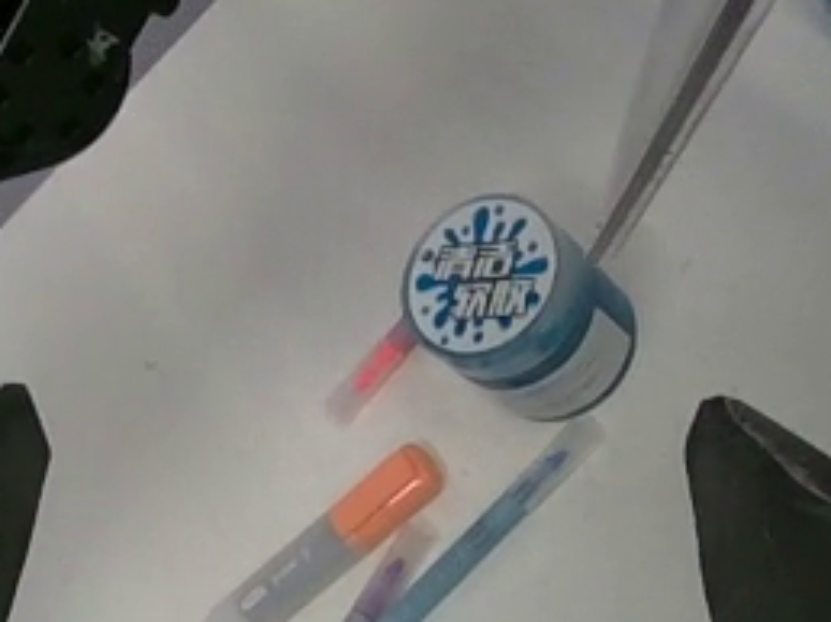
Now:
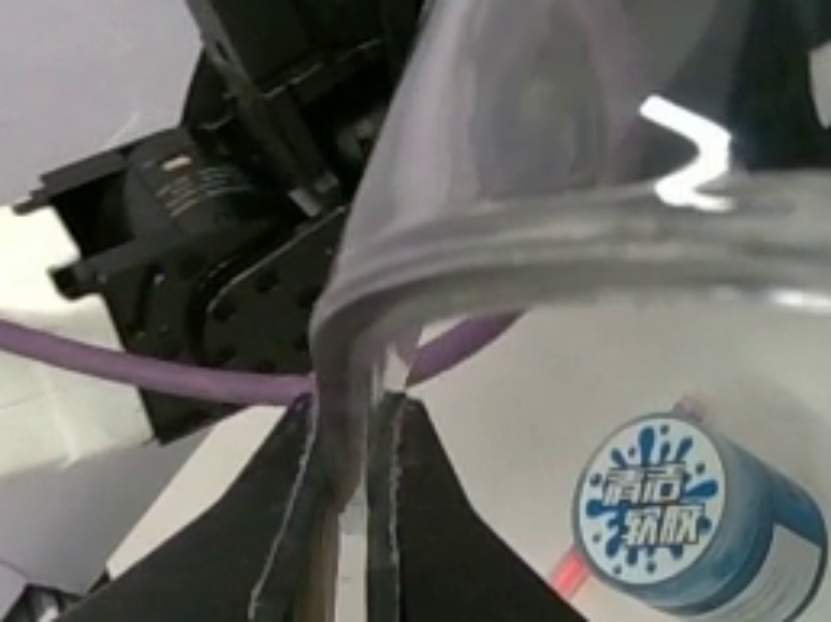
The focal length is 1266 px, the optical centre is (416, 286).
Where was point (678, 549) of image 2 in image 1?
[505, 320]
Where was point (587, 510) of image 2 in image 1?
[417, 285]
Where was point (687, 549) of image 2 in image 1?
[515, 320]
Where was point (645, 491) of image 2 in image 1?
[477, 267]
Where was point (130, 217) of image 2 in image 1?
moved
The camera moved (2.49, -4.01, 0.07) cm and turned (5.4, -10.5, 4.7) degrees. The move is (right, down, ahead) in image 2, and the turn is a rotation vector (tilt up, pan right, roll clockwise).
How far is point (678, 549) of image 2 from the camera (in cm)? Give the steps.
Same point in image 1: (505, 320)
Lens distortion: small
Corrected for the turn = (505, 320) rotated by (-5.4, 10.5, -4.7) degrees = (753, 426)
Disparity in y = 426 - 549 = -123 px
Pixels from centre = 426 - 286 = 140 px
Depth = (focal length * move down - pixels from centre * move ahead) / disparity = (1266 * (-4.01) - 140 * 0.07) / (-123) = (-5076.66 - 9.8) / (-123) = -5086.46 / (-123) = 41.4 cm
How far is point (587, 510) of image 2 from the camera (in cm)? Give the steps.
Same point in image 1: (417, 285)
Lens distortion: small
Corrected for the turn = (417, 285) rotated by (-5.4, 10.5, -4.7) degrees = (657, 396)
Disparity in y = 396 - 510 = -114 px
Pixels from centre = 396 - 286 = 110 px
Depth = (focal length * move down - pixels from centre * move ahead) / disparity = (1266 * (-4.01) - 110 * 0.07) / (-114) = (-5076.66 - 7.7) / (-114) = -5084.36 / (-114) = 44.6 cm
